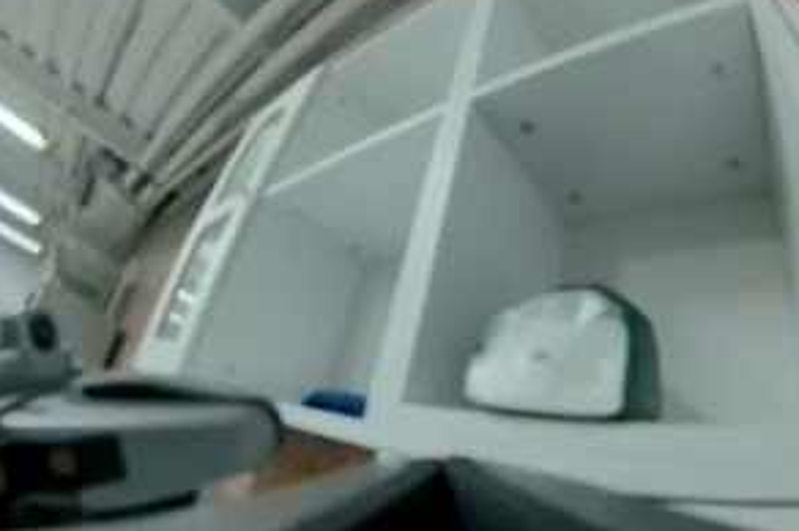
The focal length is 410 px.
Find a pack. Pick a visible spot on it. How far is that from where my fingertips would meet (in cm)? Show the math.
Where the fingertips would meet: at (416, 453), depth ≈ 10.7 cm
Pack: at (565, 348), depth ≈ 20.2 cm
Forward = object depth - fingertip depth = 20.2 - 10.7 = 9.5 cm
Right of the fingertips ≈ 7.0 cm
Down from the fingertips ≈ -0.8 cm
Total distance = √(forward² + right² + down²) = √(9.5² + 7.0² + (-0.8)²) = 11.8 cm
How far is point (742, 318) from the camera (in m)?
0.353
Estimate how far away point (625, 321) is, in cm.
19.9
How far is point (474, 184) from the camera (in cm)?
36.8
